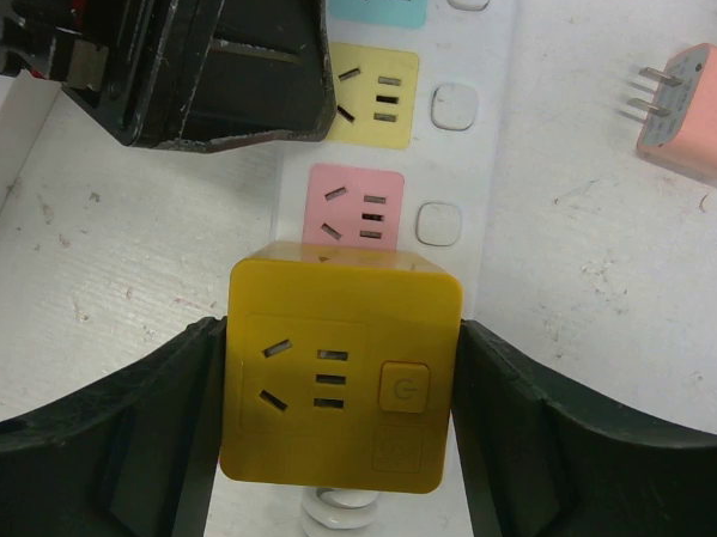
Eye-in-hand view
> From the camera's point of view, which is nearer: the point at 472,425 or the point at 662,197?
The point at 472,425.
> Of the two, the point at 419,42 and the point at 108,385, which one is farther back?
The point at 419,42.
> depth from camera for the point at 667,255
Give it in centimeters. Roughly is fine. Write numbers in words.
Twenty-three centimetres.
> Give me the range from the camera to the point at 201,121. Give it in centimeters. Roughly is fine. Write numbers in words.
Twelve centimetres.
